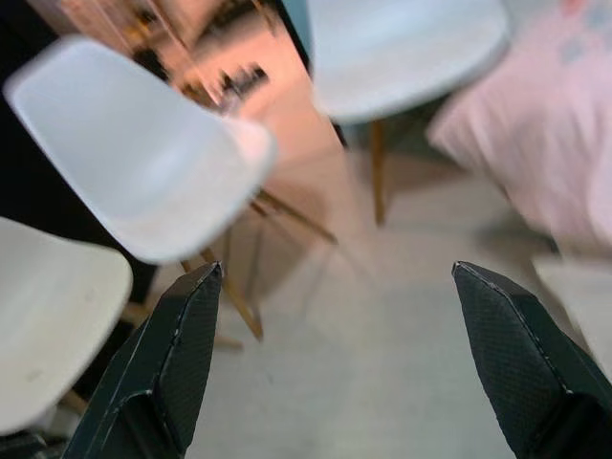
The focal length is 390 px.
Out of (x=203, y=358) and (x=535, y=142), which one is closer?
(x=203, y=358)

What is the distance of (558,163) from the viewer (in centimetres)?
40.6

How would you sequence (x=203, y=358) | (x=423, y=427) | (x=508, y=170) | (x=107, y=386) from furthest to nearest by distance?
1. (x=423, y=427)
2. (x=508, y=170)
3. (x=203, y=358)
4. (x=107, y=386)

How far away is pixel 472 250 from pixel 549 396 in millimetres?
992

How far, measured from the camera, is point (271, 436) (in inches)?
36.22

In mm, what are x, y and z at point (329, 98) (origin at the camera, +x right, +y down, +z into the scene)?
(55, -308, 954)

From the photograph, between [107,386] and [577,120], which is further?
[577,120]

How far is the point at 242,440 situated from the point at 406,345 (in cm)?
46.6

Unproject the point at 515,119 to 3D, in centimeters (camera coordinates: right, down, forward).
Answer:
(25.2, -12.7, 46.8)

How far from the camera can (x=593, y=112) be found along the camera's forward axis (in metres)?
0.383

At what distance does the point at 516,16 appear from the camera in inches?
33.03

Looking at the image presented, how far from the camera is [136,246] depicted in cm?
89.3

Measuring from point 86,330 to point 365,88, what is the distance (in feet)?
2.716

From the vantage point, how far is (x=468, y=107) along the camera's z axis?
552 millimetres

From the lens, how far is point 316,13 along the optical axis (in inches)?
42.52

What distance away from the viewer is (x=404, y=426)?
812 millimetres

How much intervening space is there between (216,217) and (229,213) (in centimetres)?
2.9

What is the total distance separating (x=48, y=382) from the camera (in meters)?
0.781

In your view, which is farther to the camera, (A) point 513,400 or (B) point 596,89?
(B) point 596,89

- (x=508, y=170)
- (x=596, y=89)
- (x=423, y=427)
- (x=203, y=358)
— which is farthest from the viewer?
(x=423, y=427)

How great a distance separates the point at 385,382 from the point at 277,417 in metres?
0.281

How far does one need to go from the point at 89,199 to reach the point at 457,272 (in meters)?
1.087

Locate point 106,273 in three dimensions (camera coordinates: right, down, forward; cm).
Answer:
(-46.5, 11.5, 89.6)
